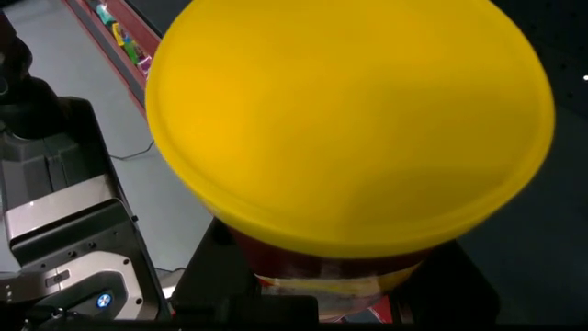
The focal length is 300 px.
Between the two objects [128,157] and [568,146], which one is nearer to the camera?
[568,146]

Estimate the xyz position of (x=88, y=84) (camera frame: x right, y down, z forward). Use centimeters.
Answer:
(-108.2, -43.1, 161.2)

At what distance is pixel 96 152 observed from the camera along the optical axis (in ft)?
1.635

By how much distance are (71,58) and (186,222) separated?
128.9 centimetres

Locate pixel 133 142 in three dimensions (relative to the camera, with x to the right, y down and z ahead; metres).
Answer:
(-0.735, -0.102, 1.410)

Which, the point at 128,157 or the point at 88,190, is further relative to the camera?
the point at 128,157

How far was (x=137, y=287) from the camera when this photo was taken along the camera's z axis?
395mm

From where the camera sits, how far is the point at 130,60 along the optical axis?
103.3cm

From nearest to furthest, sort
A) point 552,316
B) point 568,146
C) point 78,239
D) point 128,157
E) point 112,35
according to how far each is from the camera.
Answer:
1. point 552,316
2. point 568,146
3. point 78,239
4. point 112,35
5. point 128,157

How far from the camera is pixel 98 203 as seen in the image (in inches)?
17.70

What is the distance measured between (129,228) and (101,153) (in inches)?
5.57

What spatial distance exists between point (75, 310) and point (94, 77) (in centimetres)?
161.5

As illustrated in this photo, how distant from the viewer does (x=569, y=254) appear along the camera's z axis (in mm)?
240

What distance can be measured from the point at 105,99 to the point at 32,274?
1392mm

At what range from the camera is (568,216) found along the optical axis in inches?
10.12

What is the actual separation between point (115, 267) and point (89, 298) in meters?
0.046

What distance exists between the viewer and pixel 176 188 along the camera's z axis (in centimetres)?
129.6

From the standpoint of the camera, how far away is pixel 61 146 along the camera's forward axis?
0.496 meters

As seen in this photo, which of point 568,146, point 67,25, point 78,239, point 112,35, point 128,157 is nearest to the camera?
point 568,146

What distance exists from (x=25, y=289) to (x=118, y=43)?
0.946 metres

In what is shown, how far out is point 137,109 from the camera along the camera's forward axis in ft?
4.909

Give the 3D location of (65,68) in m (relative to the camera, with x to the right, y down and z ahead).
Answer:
(-1.262, -0.539, 1.690)
